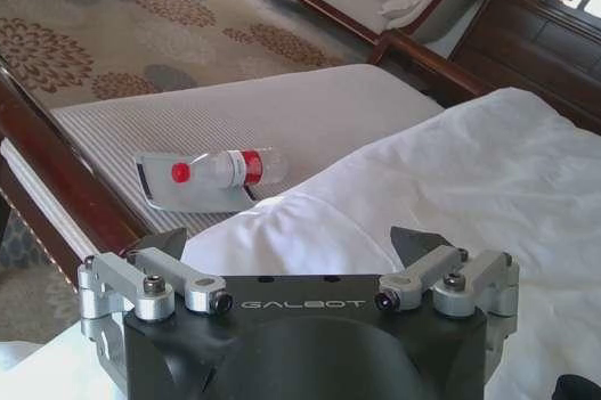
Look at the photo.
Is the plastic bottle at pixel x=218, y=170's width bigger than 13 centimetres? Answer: no
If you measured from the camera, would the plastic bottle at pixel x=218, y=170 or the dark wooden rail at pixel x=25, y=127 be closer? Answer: The dark wooden rail.
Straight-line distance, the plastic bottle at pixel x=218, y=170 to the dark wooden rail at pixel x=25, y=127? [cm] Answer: That's roughly 31.0 centimetres.
